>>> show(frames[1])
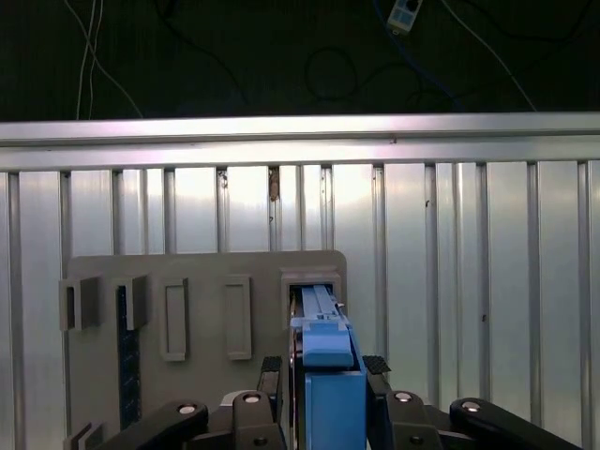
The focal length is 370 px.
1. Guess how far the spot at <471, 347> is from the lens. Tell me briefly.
About 11.1 inches from the camera.
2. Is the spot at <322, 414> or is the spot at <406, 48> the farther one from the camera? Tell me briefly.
It's the spot at <406, 48>.
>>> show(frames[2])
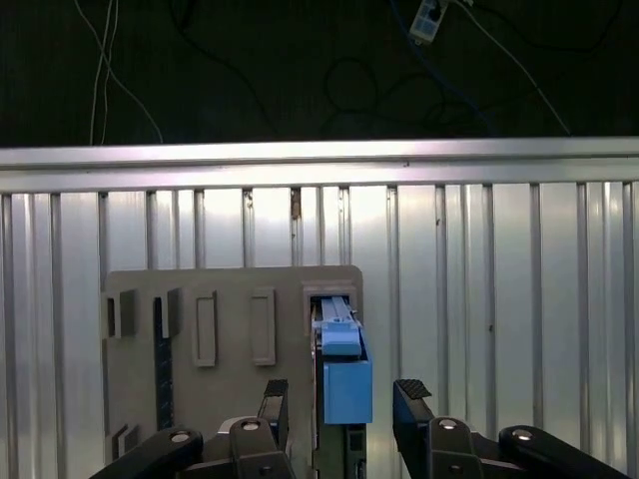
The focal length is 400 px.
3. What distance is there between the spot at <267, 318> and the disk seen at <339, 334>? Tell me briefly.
Estimated: 5.8 inches.
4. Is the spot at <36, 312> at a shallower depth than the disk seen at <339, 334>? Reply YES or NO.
NO
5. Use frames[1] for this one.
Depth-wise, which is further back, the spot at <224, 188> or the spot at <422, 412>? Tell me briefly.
The spot at <224, 188> is further.
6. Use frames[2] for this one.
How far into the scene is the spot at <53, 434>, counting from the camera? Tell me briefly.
The depth is 12.7 inches.
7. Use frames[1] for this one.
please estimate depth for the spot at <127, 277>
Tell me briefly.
About 10.0 inches from the camera.
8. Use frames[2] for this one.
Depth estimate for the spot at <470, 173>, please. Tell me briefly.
Maybe 12.8 inches.
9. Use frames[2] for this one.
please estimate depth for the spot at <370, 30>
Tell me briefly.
Maybe 44.4 inches.
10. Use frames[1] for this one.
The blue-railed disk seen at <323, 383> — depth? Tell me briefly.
I'd say 4.9 inches.
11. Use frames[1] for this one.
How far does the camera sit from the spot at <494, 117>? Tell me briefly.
It's 11.1 inches away.
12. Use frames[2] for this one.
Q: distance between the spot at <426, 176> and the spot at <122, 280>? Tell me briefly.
The distance is about 10.3 inches.
